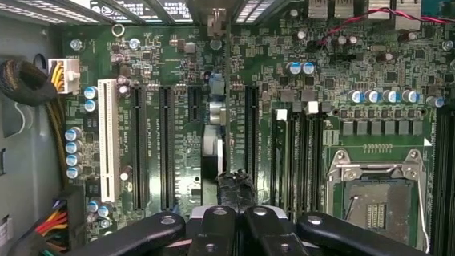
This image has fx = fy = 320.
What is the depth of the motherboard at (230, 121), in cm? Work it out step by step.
Real span: about 27.4 cm
Endpoints: (66, 117), (435, 128)
Span in the image = sqrt((435 - 66)^2 + (128 - 117)^2) = 369 px
Distance = focal length * real span / span in the image = 320 * 27.4 / 369 = 23.8 cm
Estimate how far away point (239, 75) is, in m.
0.23
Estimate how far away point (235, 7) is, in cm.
15.8
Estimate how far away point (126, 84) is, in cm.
22.3
